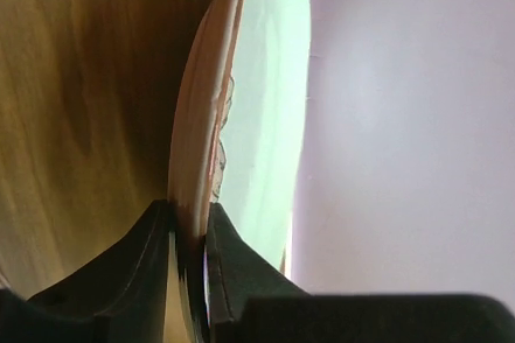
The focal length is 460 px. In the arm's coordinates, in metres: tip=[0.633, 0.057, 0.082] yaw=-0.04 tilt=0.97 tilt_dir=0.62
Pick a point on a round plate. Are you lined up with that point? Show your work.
Round plate: at (236, 142)
Going straight down, the gripper lands at: (81, 171)
Gap right in the picture ≈ 0.060 m
Gap up in the picture ≈ 0.004 m
Picture right, in the arm's axes = (cos(yaw), sin(yaw)) = (cos(-0.04), sin(-0.04)) = (0.999, -0.040)
Picture up, in the arm's axes = (-sin(yaw), cos(yaw)) = (0.040, 0.999)
Move = gap right × picture right + gap up × picture up = 0.060 × (0.999, -0.040) + 0.004 × (0.040, 0.999) = (0.060, 0.002) m
Goal = tip + move = (0.633, 0.057) + (0.060, 0.002) = (0.693, 0.059) m
Length of the move = √(0.060² + 0.002²) = 0.060 m
Lined up (within 0.02 m)? 0.060 ≥ 0.02, so no
